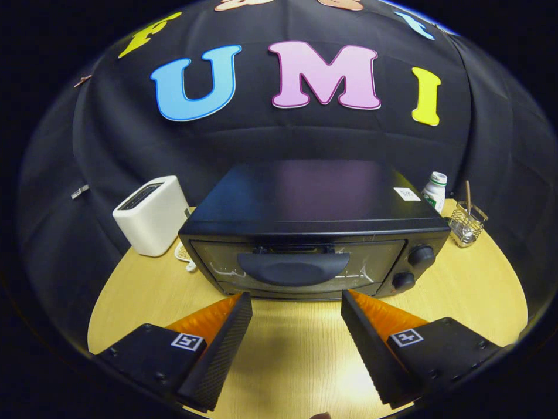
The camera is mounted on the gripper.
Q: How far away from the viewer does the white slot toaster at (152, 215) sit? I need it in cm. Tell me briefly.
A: Looks like 40.1 centimeters.
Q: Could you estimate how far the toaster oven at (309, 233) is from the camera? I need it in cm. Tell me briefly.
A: It's about 17.5 centimeters away.
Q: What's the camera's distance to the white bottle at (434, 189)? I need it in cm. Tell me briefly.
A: The white bottle at (434, 189) sits about 28.1 centimeters away.
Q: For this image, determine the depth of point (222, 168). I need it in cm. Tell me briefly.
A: The depth is 70.5 centimeters.
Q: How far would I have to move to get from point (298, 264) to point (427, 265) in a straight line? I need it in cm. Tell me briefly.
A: approx 15.6 centimeters
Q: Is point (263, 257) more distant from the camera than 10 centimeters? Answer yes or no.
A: Yes
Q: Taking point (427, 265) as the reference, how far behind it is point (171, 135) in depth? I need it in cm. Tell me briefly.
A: The gap is 44.2 centimeters.
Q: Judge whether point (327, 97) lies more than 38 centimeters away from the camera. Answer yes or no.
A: Yes
